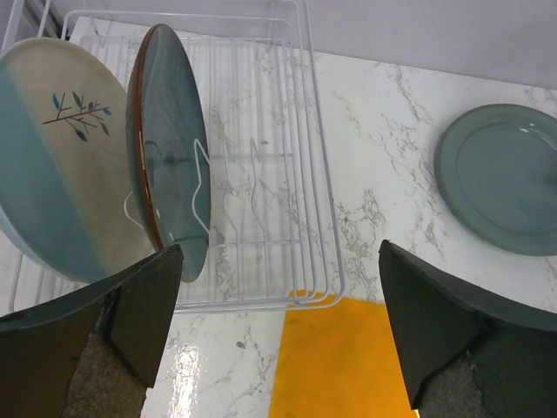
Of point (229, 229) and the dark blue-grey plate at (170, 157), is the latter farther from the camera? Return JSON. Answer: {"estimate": false}
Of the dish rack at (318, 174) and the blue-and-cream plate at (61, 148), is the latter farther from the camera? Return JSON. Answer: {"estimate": false}
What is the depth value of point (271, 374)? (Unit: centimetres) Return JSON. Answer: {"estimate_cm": 35.6}
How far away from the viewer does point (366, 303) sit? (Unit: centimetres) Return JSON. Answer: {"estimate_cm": 39.1}
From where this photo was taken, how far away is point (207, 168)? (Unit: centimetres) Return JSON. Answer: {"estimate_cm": 37.6}
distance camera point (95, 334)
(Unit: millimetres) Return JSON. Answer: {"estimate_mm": 81}
